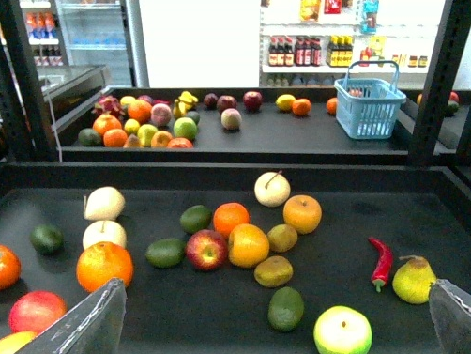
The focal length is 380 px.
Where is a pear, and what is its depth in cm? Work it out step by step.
Pixel: (414, 280)
Edge pixels: (406, 301), (422, 258)
Size in the image = sqrt((422 - 406)^2 + (301 - 258)^2) = 46 px
Real size: about 8.0 cm
Depth = focal length * real size / size in the image = 380 * 8.0 / 46 = 66.1 cm
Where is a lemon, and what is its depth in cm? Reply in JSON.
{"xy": [284, 101], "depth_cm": 157.5}
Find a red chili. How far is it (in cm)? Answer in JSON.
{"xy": [380, 277], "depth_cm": 67.9}
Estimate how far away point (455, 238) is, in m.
0.81
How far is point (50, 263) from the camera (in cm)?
74.2
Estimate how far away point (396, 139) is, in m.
1.31
